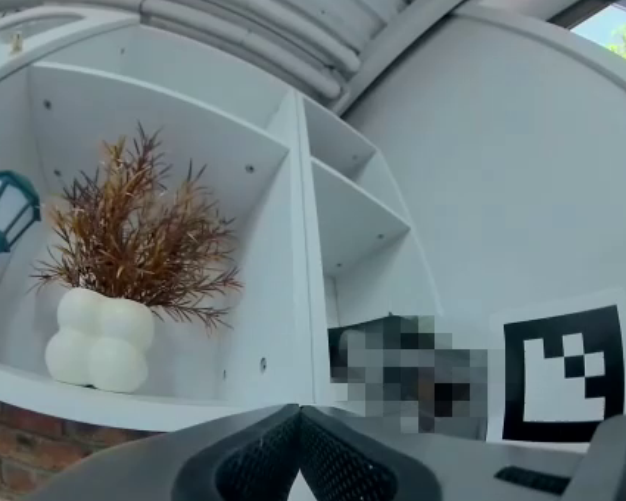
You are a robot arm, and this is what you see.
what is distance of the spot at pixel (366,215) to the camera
0.417 m.
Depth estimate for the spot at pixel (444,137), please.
0.706 m.
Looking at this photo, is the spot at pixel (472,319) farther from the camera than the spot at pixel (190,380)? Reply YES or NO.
YES.
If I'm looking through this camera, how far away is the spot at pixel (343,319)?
0.506 m.
